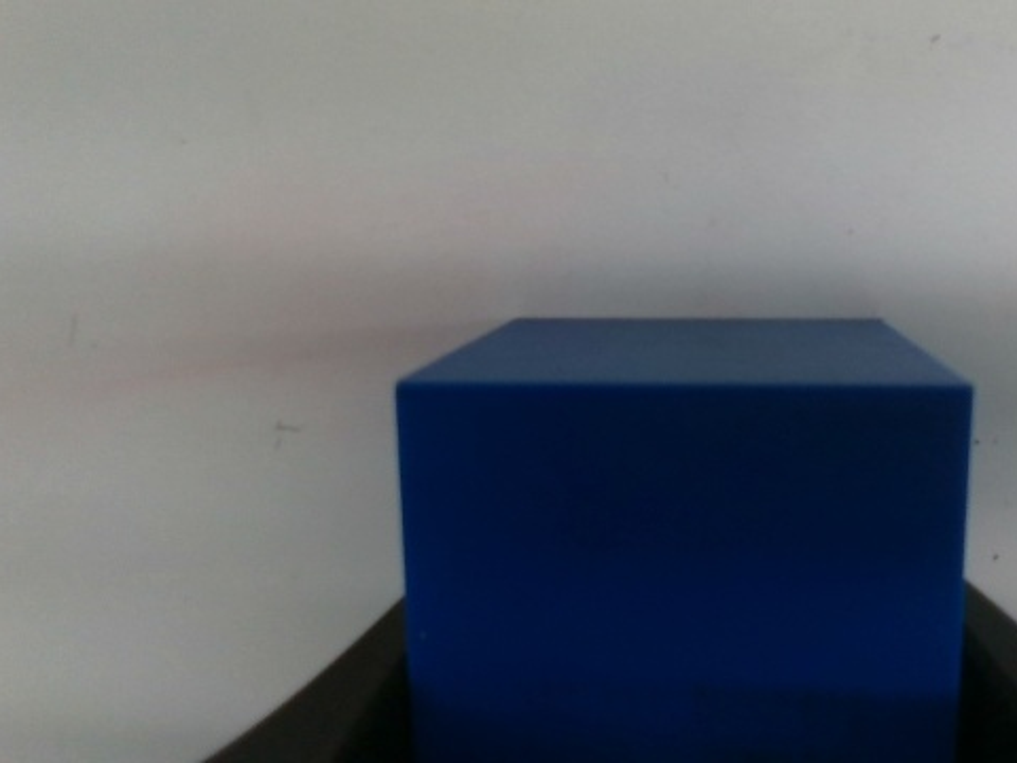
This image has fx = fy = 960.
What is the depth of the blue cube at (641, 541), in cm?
9.1
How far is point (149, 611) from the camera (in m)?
0.147
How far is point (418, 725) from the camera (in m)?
0.091
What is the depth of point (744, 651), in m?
0.092
